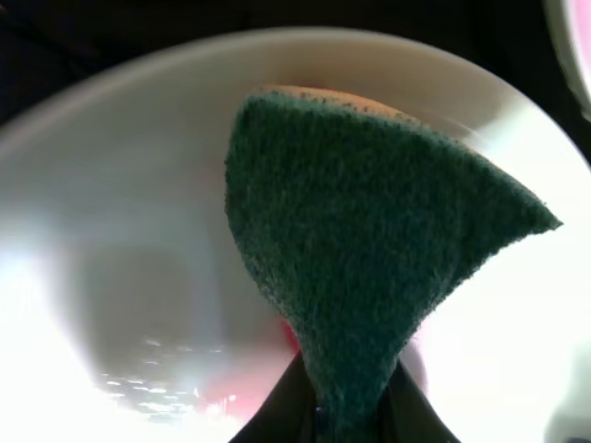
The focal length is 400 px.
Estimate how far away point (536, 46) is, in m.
0.110
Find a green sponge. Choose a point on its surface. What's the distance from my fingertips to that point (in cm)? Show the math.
Where the fingertips would meet: pixel (342, 363), depth: about 9.5 cm
Green sponge: pixel (374, 211), depth: about 7.0 cm
Forward = object depth - fingertip depth = 7.0 - 9.5 = -2.5 cm
Right of the fingertips: about 0.6 cm
Down from the fingertips: about -3.6 cm
Total distance = sqrt(forward^2 + right^2 + down^2) = sqrt((-2.5)^2 + 0.6^2 + (-3.6)^2) = 4.4 cm
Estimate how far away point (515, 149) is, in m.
0.102
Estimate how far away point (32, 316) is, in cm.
8.7
